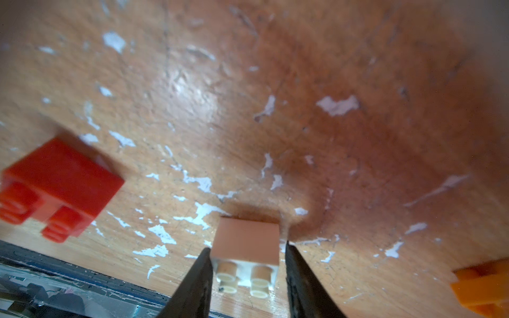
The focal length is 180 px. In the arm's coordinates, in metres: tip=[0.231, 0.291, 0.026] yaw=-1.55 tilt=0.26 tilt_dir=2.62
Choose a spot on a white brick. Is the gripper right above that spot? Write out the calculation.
White brick: at (246, 239)
Where the gripper would land: (250, 256)
Error right in the image ≈ -0.003 m
Error up in the image ≈ 0.017 m
Image right, in the arm's axes = (cos(yaw), sin(yaw)) = (cos(-1.55), sin(-1.55)) = (0.021, -1.000)
Image up, in the arm's axes = (-sin(yaw), cos(yaw)) = (1.000, 0.021)
Move = error right * image right + error up * image up = -0.003 * (0.021, -1.000) + 0.017 * (1.000, 0.021) = (0.017, 0.003) m
New position = tip + move = (0.231, 0.291) + (0.017, 0.003) = (0.248, 0.294) m
Distance to move = sqrt(0.017^2 + 0.003^2) = 0.017 m
Lined up (within 0.02 m)? 0.017 < 0.02, so yes
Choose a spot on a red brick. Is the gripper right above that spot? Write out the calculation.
Red brick: at (60, 182)
Where the gripper would land: (250, 256)
Error right in the image ≈ -0.076 m
Error up in the image ≈ 0.048 m
Image right, in the arm's axes = (cos(yaw), sin(yaw)) = (cos(-1.55), sin(-1.55)) = (0.021, -1.000)
Image up, in the arm's axes = (-sin(yaw), cos(yaw)) = (1.000, 0.021)
Move = error right * image right + error up * image up = -0.076 * (0.021, -1.000) + 0.048 * (1.000, 0.021) = (0.046, 0.077) m
New position = tip + move = (0.231, 0.291) + (0.046, 0.077) = (0.277, 0.368) m
Distance to move = sqrt(0.046^2 + 0.077^2) = 0.090 m
Lined up (within 0.02 m)? 0.090 >= 0.02, so no
